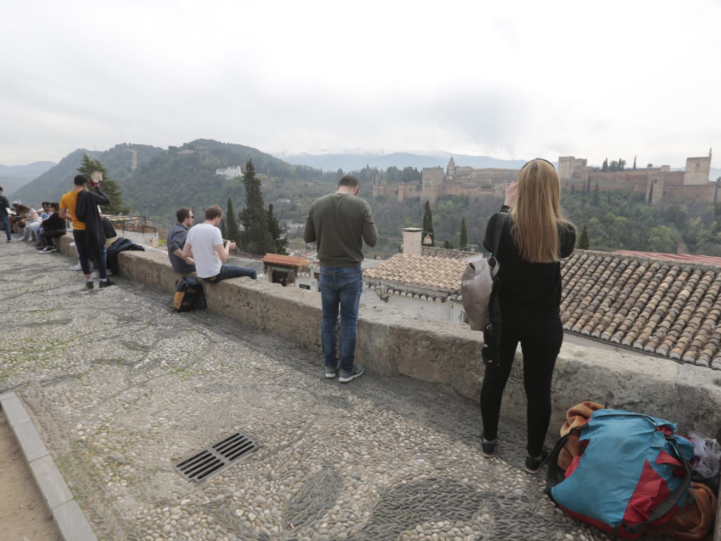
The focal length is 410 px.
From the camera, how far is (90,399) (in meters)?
2.91

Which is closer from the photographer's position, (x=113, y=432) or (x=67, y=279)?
(x=113, y=432)

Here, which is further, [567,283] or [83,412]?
[567,283]

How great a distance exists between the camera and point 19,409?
269 centimetres

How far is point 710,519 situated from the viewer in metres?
1.69

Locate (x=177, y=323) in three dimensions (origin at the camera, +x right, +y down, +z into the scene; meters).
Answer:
(-2.01, 0.59, 4.52)

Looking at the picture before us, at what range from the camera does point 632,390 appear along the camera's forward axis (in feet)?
7.36

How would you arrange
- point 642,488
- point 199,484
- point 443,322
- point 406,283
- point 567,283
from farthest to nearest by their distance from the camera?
1. point 406,283
2. point 567,283
3. point 443,322
4. point 199,484
5. point 642,488

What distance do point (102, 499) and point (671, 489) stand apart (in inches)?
101

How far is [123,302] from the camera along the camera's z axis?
5.31m

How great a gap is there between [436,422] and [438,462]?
1.24 ft

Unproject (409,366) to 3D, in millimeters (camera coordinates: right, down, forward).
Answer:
(379, 739, 3173)

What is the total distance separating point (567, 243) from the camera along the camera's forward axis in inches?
82.7

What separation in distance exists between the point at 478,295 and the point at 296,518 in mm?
1395

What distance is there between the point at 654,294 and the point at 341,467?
11388 millimetres

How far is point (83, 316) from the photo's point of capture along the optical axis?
474cm

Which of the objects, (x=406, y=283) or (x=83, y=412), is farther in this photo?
(x=406, y=283)

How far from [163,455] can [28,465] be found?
0.68 metres

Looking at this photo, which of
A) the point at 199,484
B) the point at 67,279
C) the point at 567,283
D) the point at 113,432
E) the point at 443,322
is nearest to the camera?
the point at 199,484

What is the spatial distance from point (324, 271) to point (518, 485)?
1.85 metres

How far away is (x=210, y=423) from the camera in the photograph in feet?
8.71

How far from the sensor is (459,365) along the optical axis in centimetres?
289

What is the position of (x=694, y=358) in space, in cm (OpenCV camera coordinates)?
(638, 167, 797)
